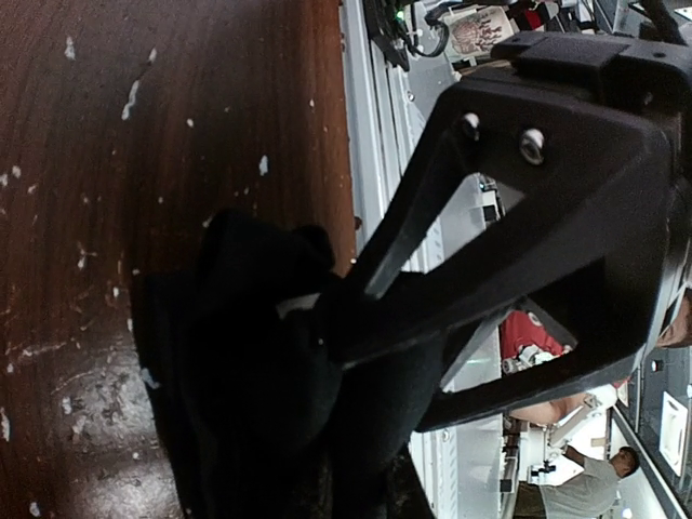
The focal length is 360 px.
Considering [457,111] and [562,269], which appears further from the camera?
[457,111]

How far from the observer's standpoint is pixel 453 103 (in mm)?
88

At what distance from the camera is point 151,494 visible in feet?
0.211

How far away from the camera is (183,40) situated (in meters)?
0.087

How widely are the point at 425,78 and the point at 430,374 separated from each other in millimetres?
378

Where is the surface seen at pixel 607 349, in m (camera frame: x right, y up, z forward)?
(0.075, -0.024, 0.090)

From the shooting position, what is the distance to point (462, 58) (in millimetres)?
615

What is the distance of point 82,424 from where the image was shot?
0.180ft

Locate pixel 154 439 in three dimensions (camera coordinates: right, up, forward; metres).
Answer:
(-0.047, -0.039, 0.069)

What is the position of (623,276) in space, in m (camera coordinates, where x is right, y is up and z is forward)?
(0.073, -0.002, 0.081)

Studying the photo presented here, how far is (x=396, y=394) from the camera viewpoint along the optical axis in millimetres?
79

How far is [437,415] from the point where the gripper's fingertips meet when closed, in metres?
0.027

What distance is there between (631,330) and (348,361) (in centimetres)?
8.7

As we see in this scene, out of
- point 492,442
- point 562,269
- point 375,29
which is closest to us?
point 562,269

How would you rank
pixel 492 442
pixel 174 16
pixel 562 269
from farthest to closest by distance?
1. pixel 492 442
2. pixel 174 16
3. pixel 562 269

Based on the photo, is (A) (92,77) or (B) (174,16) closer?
(A) (92,77)

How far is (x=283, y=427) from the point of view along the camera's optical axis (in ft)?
0.258

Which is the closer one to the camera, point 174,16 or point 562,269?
point 562,269

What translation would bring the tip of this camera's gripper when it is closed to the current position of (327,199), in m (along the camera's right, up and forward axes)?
(-0.014, 0.083, 0.061)

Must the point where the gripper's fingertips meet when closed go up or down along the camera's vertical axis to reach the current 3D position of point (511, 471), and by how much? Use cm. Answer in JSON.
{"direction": "down", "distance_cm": 37.0}

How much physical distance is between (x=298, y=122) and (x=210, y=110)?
0.050m

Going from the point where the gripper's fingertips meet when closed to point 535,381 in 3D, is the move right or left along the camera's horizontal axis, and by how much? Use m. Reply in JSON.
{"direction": "right", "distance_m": 0.052}

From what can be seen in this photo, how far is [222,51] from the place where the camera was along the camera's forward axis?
0.336 feet

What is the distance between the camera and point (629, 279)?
79 mm

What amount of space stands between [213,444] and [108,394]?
30mm

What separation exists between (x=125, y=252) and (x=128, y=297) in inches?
0.40

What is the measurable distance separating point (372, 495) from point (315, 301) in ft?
0.157
